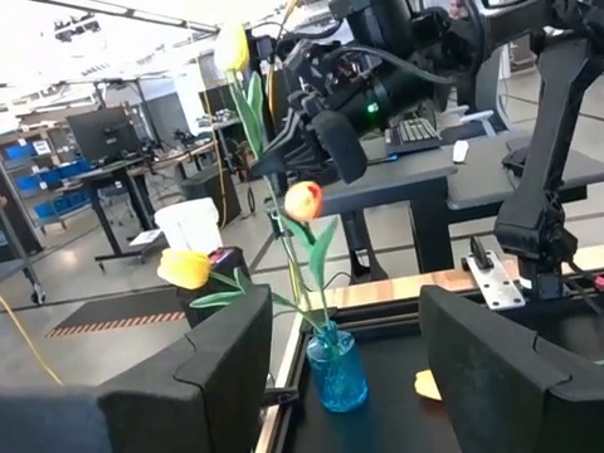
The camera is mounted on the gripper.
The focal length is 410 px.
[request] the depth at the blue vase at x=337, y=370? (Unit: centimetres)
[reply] 49 cm
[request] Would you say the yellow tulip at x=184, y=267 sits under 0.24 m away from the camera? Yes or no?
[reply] No
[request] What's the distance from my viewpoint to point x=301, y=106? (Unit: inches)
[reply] 17 in
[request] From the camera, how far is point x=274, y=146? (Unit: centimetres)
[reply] 43 cm
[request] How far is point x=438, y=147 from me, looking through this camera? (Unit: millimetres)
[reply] 1075 mm
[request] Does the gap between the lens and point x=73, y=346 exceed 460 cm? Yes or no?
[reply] No
